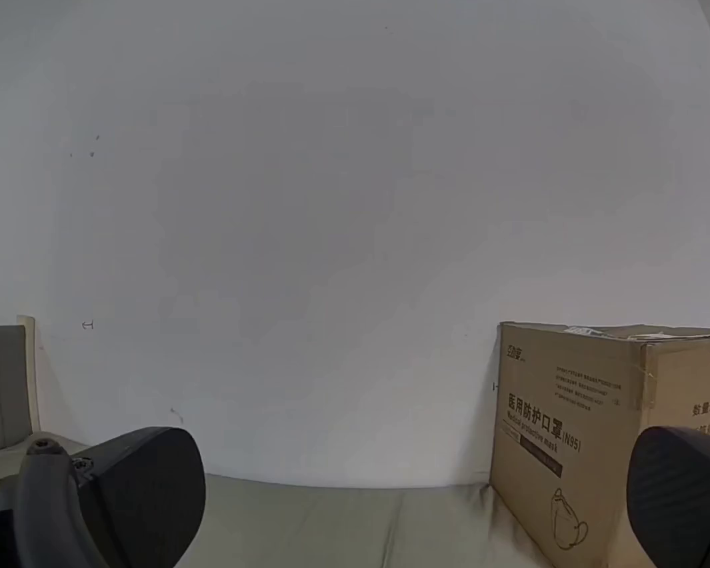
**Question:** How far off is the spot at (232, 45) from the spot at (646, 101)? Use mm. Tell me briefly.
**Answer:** 1585mm or so.

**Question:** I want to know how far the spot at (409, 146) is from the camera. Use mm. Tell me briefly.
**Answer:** 1068mm.

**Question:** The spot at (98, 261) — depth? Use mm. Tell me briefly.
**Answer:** 1043mm.

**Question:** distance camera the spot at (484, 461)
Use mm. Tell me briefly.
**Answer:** The depth is 1032mm.

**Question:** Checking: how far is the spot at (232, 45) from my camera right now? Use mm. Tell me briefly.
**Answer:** Somewhere near 1079mm.

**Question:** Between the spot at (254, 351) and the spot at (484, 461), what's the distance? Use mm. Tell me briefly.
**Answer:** Roughly 750mm.

